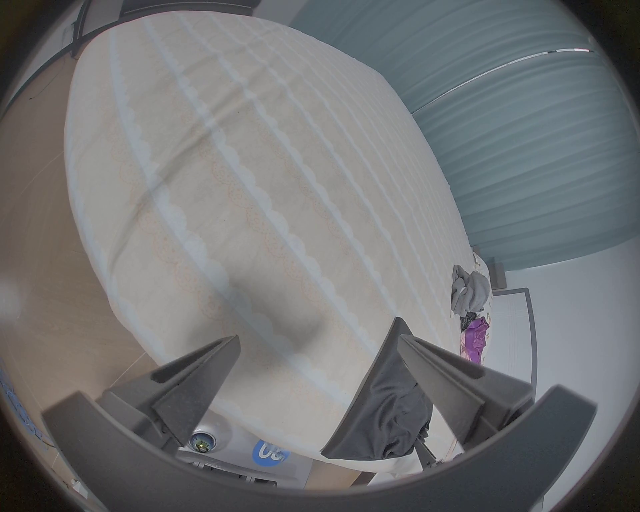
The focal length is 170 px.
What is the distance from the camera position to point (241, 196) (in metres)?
0.149

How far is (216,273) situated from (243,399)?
111mm

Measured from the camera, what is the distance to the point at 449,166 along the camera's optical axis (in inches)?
43.04

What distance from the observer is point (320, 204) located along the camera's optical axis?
206 mm

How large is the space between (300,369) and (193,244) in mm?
148

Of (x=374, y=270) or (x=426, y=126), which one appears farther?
(x=426, y=126)

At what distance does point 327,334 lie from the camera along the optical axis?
6.99 inches

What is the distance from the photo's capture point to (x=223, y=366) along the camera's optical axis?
7.2 cm

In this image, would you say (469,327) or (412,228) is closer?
(412,228)

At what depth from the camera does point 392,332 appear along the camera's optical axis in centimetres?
23.9

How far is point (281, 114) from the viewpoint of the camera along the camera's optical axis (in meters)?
0.195

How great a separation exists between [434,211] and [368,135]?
1.210ft

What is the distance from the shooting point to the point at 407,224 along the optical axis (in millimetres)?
345

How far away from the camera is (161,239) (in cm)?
10.2

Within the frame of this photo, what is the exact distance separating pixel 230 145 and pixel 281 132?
0.245ft

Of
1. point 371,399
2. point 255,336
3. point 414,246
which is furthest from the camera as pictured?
point 414,246

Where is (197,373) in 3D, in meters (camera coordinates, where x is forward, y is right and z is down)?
(0.051, -0.048, 0.046)

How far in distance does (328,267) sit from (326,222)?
5.4cm

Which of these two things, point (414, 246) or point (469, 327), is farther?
point (469, 327)

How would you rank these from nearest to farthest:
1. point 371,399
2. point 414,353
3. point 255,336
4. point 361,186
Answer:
point 414,353 → point 255,336 → point 371,399 → point 361,186

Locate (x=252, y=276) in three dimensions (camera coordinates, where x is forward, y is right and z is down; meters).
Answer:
(0.143, -0.057, 0.017)

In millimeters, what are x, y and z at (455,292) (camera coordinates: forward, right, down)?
(472, 451, 122)

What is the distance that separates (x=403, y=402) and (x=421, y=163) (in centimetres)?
74.5
